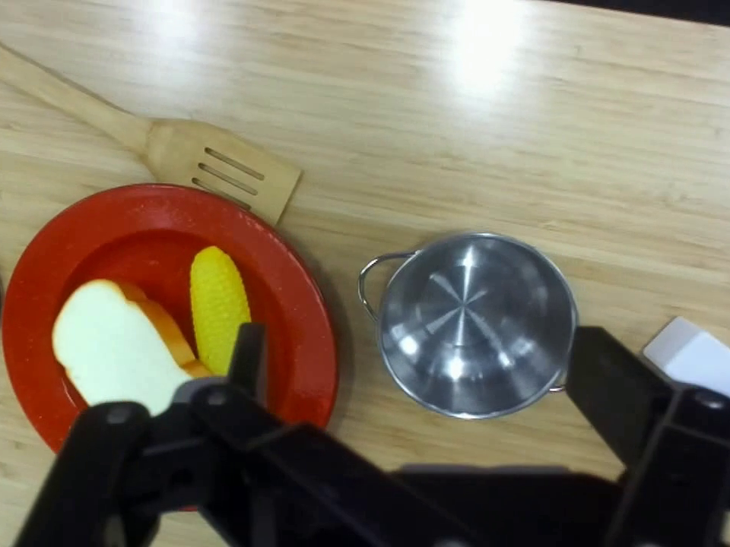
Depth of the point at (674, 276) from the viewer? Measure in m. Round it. Maybe 0.39 m.
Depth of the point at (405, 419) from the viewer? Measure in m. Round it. Maybe 0.43 m.
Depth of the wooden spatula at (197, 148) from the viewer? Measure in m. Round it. Maybe 0.38 m.
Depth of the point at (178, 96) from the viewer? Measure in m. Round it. Maybe 0.37 m.
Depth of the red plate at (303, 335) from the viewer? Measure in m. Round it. Maybe 0.40 m.
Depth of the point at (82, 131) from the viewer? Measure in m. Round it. Maybe 0.38 m.
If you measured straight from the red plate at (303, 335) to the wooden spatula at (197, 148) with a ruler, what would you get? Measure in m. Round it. Around 0.15 m.
